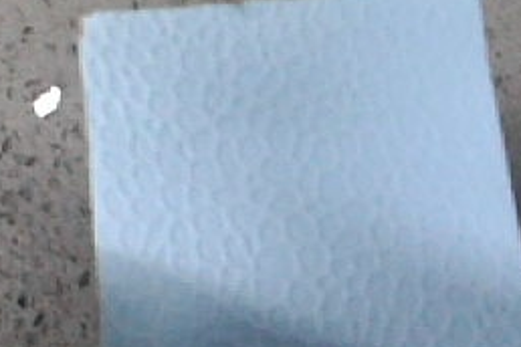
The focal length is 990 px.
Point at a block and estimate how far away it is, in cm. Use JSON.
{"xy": [311, 249], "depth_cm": 13.5}
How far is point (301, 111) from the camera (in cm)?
14.0
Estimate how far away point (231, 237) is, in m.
0.14
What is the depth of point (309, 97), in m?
0.14
